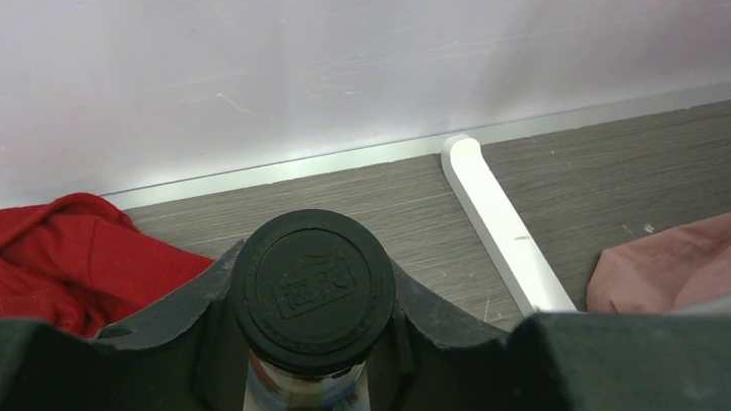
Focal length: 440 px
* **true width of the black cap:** 3.5 cm.
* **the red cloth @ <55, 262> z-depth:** 30.1 cm.
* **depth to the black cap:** 9.3 cm.
